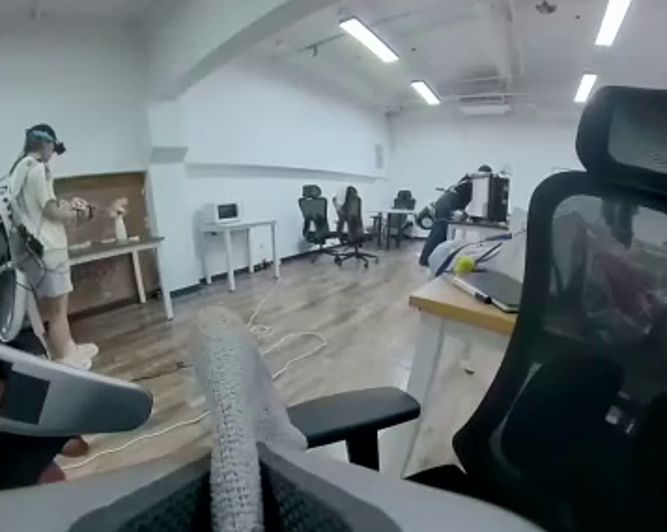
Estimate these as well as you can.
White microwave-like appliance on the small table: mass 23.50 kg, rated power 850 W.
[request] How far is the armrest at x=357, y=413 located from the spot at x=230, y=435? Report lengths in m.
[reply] 0.4 metres
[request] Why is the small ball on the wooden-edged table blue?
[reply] The small round object on that table is yellow-green, not blue.
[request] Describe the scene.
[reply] This is a bright room with white walls, a wood-look floor and ceiling strip lights. A person in light clothes and a headset stands by a table on the left, and someone in dark clothes leans over near a table further back. Black mesh office chairs stand around the room, and white cables run across the floor.
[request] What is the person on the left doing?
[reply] Operating equipment while wearing a headset.
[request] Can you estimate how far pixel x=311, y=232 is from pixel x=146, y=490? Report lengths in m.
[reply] 4.5 metres
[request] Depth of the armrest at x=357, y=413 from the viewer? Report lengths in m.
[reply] 0.4 metres
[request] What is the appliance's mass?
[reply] The appliance's mass is 23.50 kg.
